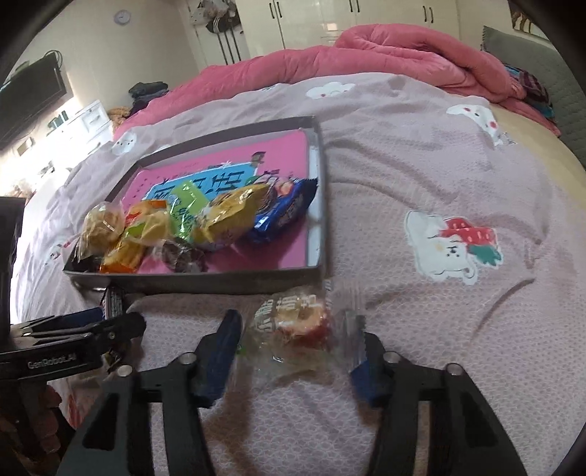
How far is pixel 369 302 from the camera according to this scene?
0.124 m

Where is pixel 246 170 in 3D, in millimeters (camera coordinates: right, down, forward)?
(-50, -97, 240)

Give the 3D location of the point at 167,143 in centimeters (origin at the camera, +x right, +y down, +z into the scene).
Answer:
(-24.5, -22.5, 36.0)

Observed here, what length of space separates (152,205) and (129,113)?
1.898m

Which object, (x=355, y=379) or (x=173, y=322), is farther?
(x=173, y=322)

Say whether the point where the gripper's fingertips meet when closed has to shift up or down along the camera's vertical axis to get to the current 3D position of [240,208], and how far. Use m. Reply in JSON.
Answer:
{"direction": "up", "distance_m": 0.060}

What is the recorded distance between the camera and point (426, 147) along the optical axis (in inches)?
7.72

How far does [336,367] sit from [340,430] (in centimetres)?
3.4

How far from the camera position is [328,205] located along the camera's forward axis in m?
0.185

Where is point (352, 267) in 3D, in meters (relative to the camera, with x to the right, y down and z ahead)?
(0.041, 0.007, 0.145)

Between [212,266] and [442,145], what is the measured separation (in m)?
0.273

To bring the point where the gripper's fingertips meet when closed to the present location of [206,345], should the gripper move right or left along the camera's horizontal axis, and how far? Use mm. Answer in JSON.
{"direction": "left", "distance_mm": 37}

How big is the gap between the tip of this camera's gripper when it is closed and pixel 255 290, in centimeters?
2.9

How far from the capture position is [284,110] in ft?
1.024

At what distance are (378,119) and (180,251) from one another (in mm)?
274

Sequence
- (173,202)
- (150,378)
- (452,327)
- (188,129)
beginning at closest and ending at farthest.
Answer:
(150,378), (452,327), (173,202), (188,129)

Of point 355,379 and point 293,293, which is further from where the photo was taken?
point 293,293

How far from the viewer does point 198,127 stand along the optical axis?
37.5 cm

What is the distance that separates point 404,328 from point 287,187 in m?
0.124

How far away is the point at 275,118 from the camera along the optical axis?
30.3cm

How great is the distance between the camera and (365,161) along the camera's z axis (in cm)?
20.2

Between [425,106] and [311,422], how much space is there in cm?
43.8

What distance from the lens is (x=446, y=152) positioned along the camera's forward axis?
0.187 meters

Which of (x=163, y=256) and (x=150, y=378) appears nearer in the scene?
(x=150, y=378)

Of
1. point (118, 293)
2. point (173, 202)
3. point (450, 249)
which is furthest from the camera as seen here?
point (173, 202)

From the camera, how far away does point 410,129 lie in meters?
0.213

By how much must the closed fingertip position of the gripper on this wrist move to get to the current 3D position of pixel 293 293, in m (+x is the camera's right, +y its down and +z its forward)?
(0.001, -0.017, -0.015)
